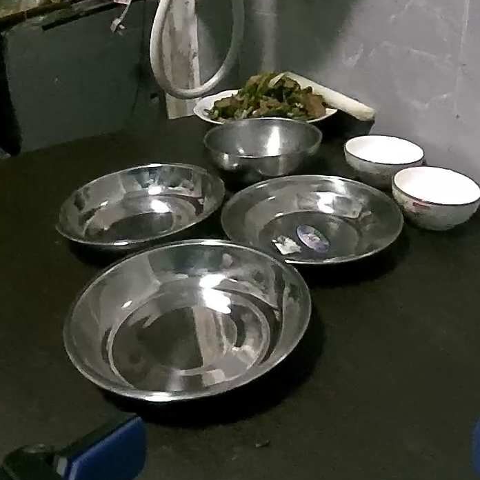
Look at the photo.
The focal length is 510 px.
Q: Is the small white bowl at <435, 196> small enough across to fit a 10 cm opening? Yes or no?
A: Yes.
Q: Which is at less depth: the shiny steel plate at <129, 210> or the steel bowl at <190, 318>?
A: The steel bowl.
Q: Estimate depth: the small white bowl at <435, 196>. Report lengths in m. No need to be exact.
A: 0.47 m.
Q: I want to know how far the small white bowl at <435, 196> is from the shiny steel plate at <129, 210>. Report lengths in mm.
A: 297 mm.
